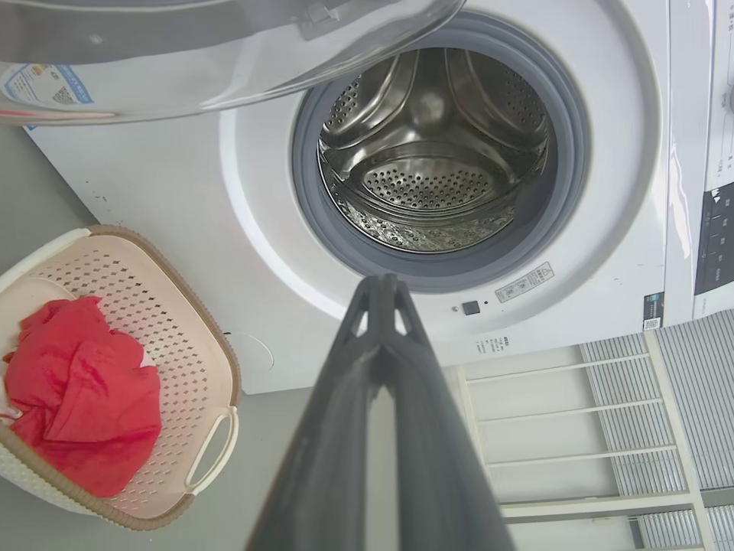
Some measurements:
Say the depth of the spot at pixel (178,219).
0.513 m
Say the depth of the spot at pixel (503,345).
0.559 m
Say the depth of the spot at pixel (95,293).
0.509 m
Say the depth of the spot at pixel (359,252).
0.530 m
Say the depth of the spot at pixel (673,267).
0.444 m
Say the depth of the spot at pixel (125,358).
0.481 m
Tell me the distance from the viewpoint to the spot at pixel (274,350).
0.646 m
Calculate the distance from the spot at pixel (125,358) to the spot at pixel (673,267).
0.693 m
